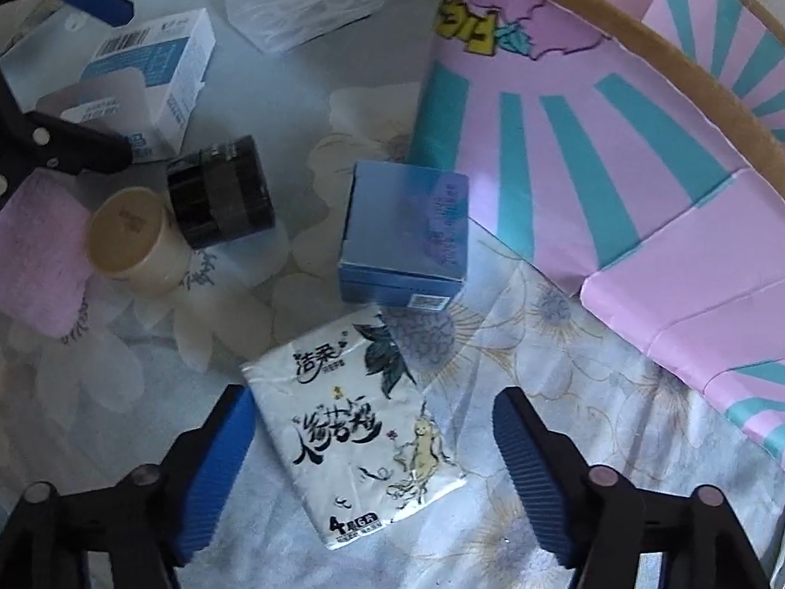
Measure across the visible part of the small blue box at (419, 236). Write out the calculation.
Real size ~ 3.7 cm
Edge pixels: (344, 229), (467, 242)
Size in pixels = sqrt((467 - 344)**2 + (242 - 229)**2) = 124 px
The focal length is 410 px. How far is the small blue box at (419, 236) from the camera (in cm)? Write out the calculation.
Distance = focal length * real size / size in pixels = 410 * 3.7 / 124 = 12.2 cm
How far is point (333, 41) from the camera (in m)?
0.192
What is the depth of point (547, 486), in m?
0.075
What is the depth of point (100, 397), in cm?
13.1
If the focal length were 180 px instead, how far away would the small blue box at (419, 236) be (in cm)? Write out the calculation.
Distance = focal length * real size / size in pixels = 180 * 3.7 / 124 = 5.4 cm
